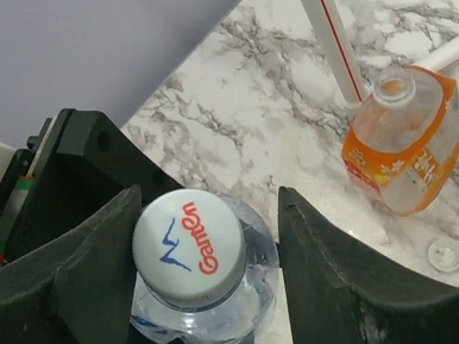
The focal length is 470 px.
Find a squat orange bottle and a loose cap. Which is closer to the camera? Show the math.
Squat orange bottle: at (403, 148), depth ≈ 36.9 cm
Loose cap: at (445, 257), depth ≈ 45.3 cm
Comparison: 36.9 < 45.3
Closer to the camera: squat orange bottle
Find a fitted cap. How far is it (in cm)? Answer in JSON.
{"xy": [187, 232], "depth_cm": 13.2}
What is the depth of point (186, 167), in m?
0.63
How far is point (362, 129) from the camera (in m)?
0.38
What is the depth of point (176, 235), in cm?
13.2
